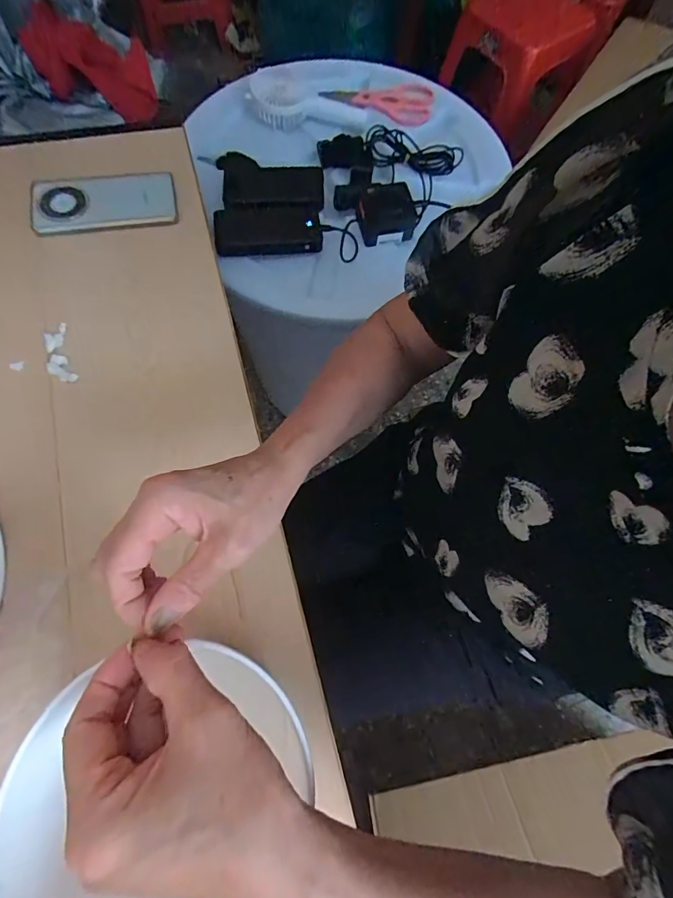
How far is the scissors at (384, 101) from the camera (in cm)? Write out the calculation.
Edge pixels: (319, 96), (434, 96)
Actual size across the line of sight: about 20.7 cm
Apparent size = 434 - 319 = 115 px
Focal length: about 420 px
Distance = focal length * actual size / apparent size = 420 * 20.7 / 115 = 75.6 cm
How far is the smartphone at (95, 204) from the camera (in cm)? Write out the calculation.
Edge pixels: (30, 209), (176, 198)
Actual size across the line of sight: about 17.7 cm
Apparent size = sqrt((176 - 30)^2 + (209 - 198)^2) = 146 px
Distance = focal length * actual size / apparent size = 420 * 17.7 / 146 = 50.9 cm
